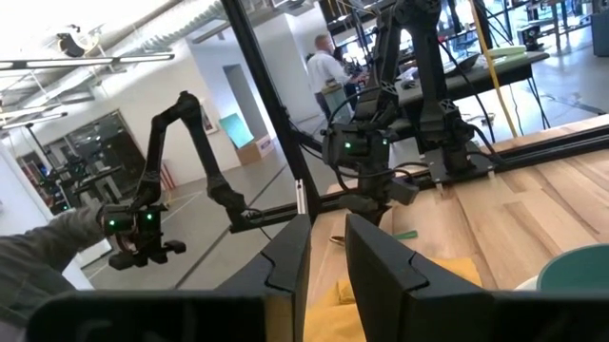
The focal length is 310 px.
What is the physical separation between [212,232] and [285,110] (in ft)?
9.40

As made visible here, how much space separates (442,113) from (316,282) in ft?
1.39

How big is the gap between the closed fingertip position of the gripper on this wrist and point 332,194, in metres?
0.73

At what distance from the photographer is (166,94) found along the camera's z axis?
517.4 cm

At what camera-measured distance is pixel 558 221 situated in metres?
0.47

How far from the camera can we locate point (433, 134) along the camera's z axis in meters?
0.67

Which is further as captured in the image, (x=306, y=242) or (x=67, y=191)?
(x=67, y=191)

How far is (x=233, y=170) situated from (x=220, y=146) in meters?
0.52

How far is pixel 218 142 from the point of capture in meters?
5.53

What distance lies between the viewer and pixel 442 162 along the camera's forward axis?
28.05 inches

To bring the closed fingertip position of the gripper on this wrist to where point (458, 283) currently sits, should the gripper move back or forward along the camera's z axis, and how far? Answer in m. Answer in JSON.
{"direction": "back", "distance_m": 0.050}

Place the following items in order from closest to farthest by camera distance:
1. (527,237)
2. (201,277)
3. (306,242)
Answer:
(306,242)
(527,237)
(201,277)

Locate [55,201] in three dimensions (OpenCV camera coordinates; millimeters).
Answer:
(-2988, 350, 3702)

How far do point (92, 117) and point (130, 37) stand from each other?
1.63 meters

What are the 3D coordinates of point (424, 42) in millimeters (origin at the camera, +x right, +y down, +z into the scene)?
(251, -266, 620)

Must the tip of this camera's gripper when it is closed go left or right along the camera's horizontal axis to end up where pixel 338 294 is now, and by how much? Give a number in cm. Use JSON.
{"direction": "right", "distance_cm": 4.6}

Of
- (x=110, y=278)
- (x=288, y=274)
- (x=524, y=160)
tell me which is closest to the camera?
(x=288, y=274)

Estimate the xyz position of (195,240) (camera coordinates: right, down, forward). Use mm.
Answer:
(-1131, 725, 3284)

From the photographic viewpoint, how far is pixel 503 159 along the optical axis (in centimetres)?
67.1

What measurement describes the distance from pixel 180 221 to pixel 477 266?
416.9 cm

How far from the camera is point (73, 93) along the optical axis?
4.94 m

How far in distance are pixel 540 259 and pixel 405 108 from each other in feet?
2.53

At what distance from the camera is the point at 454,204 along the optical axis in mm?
611

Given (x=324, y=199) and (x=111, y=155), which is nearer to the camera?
(x=324, y=199)

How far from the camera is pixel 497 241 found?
0.47 metres

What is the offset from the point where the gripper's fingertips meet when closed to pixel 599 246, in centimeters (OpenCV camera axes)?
(29.3, 5.6, 20.0)

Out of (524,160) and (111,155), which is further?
(111,155)
